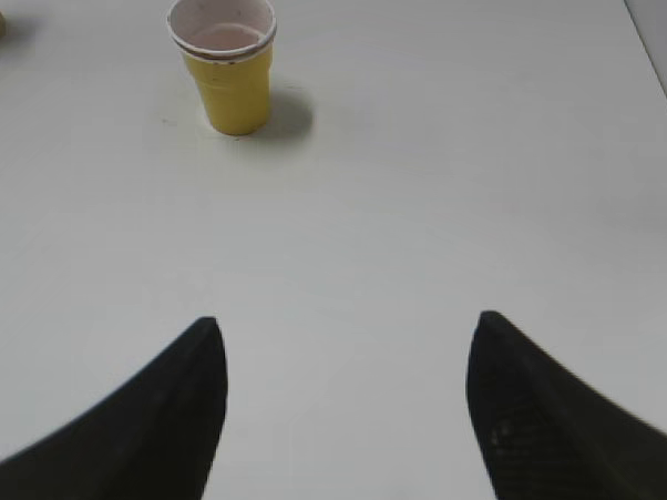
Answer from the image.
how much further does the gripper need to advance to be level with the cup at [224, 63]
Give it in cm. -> Approx. 26.3 centimeters.
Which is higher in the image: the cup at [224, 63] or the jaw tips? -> The cup at [224, 63].
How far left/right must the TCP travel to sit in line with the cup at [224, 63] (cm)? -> 7.5 centimeters to the left.
